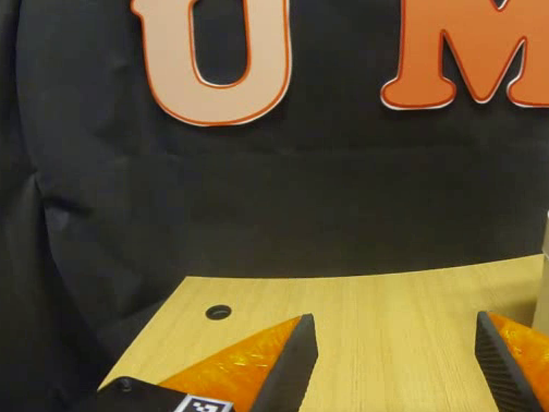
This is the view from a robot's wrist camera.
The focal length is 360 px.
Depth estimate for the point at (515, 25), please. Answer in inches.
About 14.4 inches.
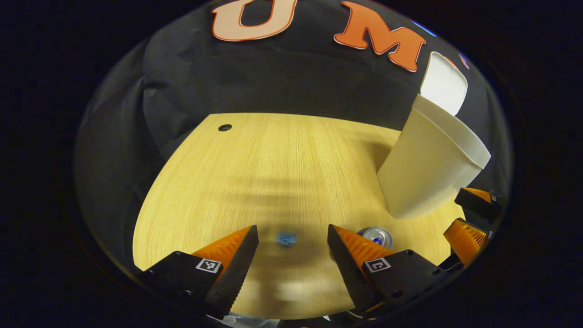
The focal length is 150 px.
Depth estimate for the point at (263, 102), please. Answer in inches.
About 18.6 inches.
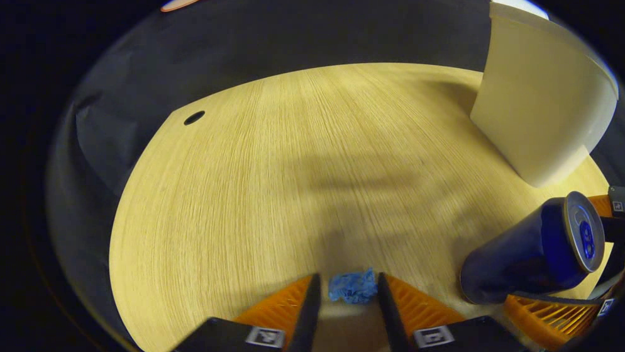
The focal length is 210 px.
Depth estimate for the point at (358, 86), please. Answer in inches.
About 12.8 inches.
